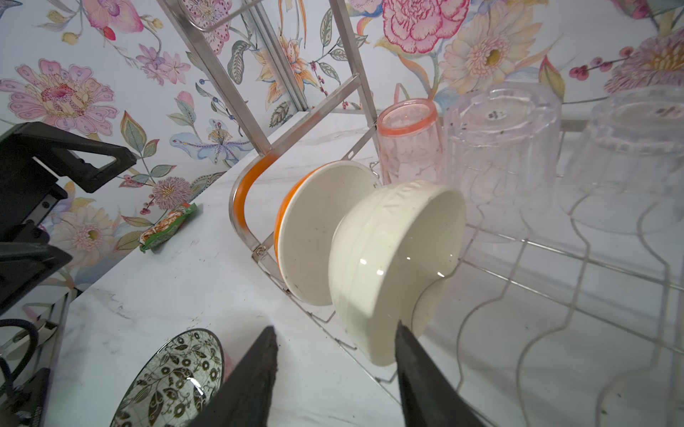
Against the orange bowl @ (314, 237) as a reference, what is the depth of the cream bowl @ (392, 259) relative to the camera? Answer farther or closer. Format: JSON
Answer: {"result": "closer"}
From the gripper's point of view, is the orange bowl @ (314, 237) at most 10 millimetres off center from its aim line? Format: JSON
Answer: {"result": false}
On which side of the gripper's jaws does the cream bowl @ (392, 259) appear in the photo, left or right? Format: JSON
Answer: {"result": "right"}
Retreating from the cream bowl @ (392, 259): gripper down or up in the image? Format: JSON
Answer: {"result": "down"}
